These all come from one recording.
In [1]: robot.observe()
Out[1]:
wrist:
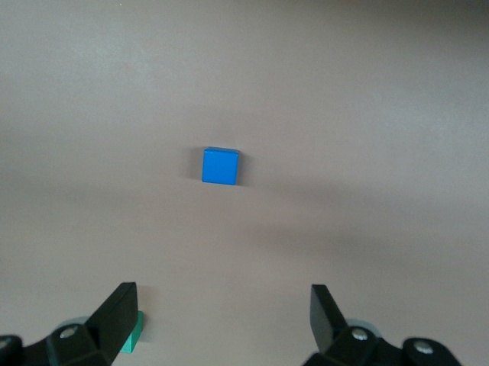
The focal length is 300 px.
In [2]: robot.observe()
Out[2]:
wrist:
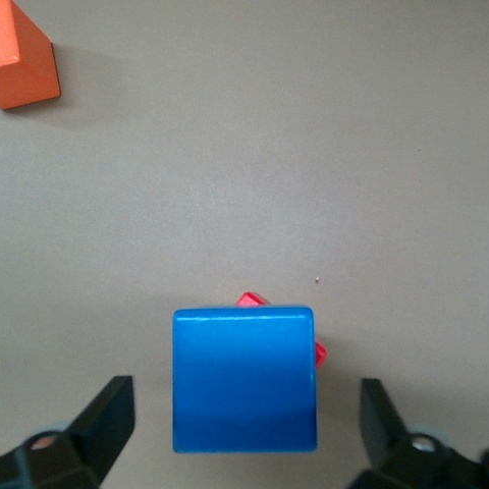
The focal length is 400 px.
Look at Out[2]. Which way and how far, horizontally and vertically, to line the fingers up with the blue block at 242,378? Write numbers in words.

zero centimetres to the left / two centimetres up

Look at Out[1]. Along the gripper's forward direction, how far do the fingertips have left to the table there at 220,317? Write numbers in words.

thirty-six centimetres

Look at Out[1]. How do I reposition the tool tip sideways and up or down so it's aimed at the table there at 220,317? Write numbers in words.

three centimetres to the left / twenty-three centimetres down

